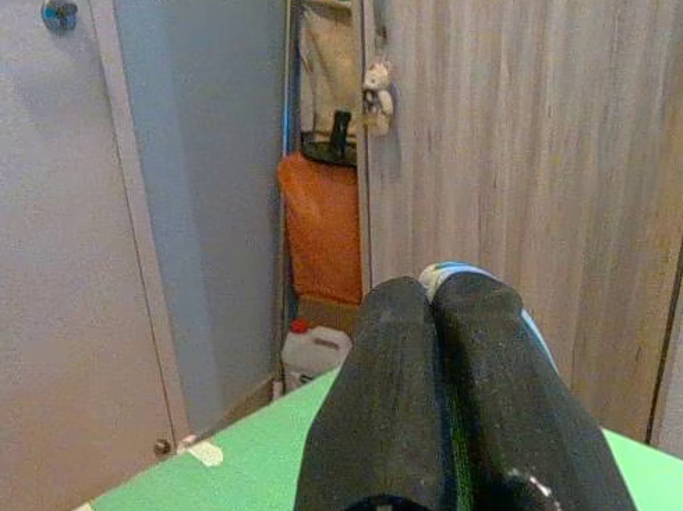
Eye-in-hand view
In this image, the depth of the grey door at <31, 197> is roughly 80.6cm.
The estimated depth of the point at <82, 27> from the camera is 81.6cm.
The wooden door at <547, 126> appears at a camera distance of 78.0cm.
The small toy at <379, 93> sits 86.1cm from the camera.
The point at <452, 153> lies at roughly 86.6cm from the camera.
